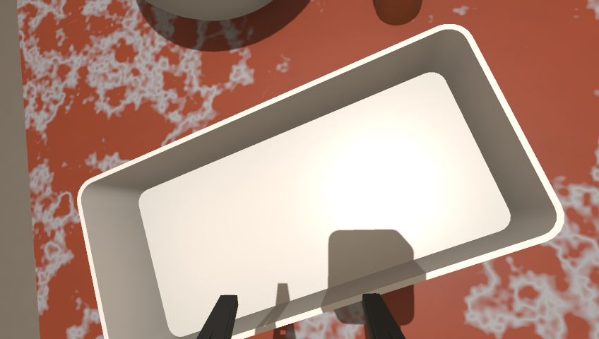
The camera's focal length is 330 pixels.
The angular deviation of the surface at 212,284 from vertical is 90 deg.
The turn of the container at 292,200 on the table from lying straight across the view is 20 deg.
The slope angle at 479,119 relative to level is 90 deg.
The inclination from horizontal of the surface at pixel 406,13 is 90 deg.
